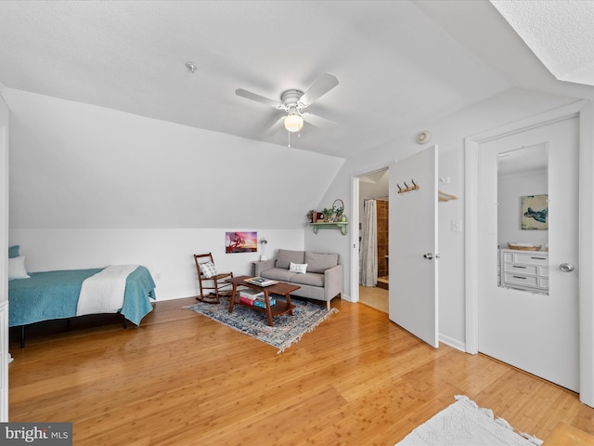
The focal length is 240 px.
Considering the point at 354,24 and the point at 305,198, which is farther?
the point at 305,198

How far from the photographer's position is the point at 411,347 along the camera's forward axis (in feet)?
8.48

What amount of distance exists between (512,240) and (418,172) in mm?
1094

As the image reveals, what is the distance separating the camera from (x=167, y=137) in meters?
3.05

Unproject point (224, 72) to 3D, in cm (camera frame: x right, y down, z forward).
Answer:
(-59, -122, 197)

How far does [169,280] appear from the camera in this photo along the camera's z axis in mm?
4262

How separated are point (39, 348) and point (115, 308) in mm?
704

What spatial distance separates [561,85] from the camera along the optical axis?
165 centimetres

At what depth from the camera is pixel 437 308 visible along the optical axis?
250cm

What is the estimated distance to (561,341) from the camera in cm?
195

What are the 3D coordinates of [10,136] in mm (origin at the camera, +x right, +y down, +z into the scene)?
(-3001, -909, 2543)

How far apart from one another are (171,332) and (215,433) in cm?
179

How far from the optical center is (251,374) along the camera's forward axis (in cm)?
212

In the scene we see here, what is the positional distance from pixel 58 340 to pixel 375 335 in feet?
11.9

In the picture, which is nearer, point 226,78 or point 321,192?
point 226,78

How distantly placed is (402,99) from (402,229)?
4.88 feet

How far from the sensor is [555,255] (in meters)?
2.00

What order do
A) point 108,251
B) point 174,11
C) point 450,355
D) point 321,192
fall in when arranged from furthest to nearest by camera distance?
point 321,192, point 108,251, point 450,355, point 174,11

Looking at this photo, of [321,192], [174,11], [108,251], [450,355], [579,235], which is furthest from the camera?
[321,192]

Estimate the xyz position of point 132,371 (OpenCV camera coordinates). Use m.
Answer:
(-1.48, 1.33, 2.17)

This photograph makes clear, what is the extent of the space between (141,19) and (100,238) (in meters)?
3.55

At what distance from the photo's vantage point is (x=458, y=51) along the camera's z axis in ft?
5.67

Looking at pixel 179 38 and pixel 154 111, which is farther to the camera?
pixel 154 111
